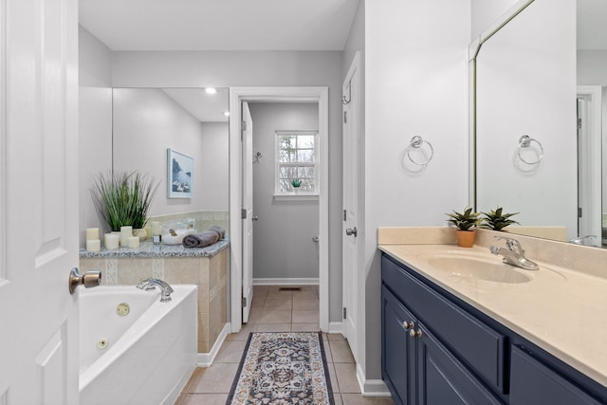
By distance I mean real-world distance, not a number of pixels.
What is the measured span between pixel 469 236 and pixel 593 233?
58cm

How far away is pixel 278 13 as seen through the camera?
2.21 meters

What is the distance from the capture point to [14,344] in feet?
2.00

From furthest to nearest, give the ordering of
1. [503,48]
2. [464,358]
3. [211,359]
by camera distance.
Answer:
[211,359] → [503,48] → [464,358]

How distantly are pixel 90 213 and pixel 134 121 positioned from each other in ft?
2.73

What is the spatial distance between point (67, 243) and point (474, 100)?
1998 mm

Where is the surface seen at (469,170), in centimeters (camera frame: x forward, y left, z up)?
(188, -97, 19)

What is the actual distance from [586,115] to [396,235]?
971mm

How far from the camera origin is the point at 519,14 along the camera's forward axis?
1.54 m

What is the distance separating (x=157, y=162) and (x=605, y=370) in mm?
2890

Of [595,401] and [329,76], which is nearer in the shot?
[595,401]

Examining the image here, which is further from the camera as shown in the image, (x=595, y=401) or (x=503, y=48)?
(x=503, y=48)

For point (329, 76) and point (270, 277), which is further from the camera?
point (270, 277)

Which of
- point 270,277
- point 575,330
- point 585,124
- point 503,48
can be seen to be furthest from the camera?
point 270,277

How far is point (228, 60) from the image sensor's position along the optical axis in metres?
2.73

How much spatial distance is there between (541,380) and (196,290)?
6.60 feet

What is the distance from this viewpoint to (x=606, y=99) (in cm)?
113

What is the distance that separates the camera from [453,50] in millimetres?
1881

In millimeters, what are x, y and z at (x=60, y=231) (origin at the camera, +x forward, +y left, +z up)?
(810, 609, -74)

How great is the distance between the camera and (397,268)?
5.13ft

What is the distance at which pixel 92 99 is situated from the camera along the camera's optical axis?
247 centimetres

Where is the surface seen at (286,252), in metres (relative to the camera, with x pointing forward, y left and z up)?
(4.15, 0.21, -0.65)

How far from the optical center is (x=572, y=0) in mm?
1267
